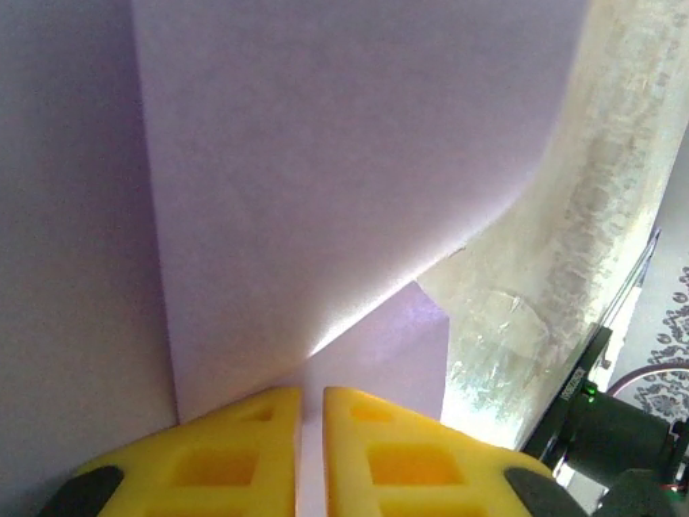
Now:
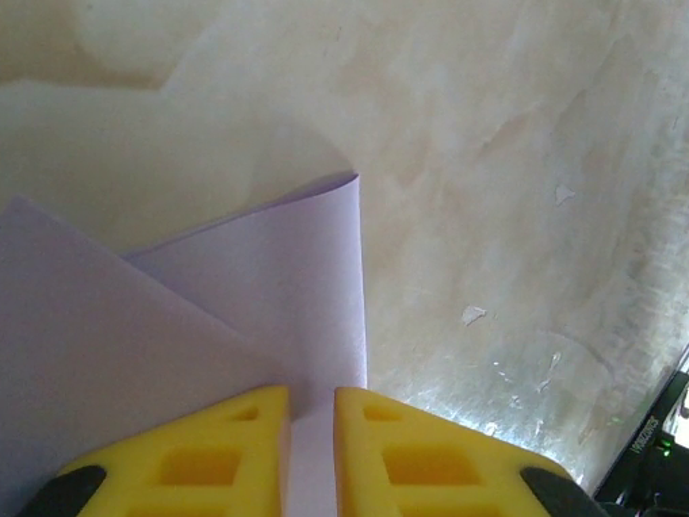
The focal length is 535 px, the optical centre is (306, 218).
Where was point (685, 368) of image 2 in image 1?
[607, 324]
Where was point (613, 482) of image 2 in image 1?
[545, 427]
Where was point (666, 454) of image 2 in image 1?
[591, 400]
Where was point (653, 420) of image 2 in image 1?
[580, 370]
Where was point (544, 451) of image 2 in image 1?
[496, 395]
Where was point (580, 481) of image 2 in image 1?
[519, 426]
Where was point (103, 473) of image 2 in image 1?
on the gripper
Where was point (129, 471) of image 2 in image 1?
on the gripper
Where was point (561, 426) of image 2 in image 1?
[510, 372]
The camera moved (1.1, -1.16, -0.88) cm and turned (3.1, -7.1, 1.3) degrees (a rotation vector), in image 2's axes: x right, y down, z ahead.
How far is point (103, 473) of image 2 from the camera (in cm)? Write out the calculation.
Match in image 1: it moves with the camera, so can't triangulate
Depth by eye: about 6.3 cm
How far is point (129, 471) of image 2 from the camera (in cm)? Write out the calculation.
Match in image 1: it moves with the camera, so can't triangulate
Depth by eye: about 6.4 cm
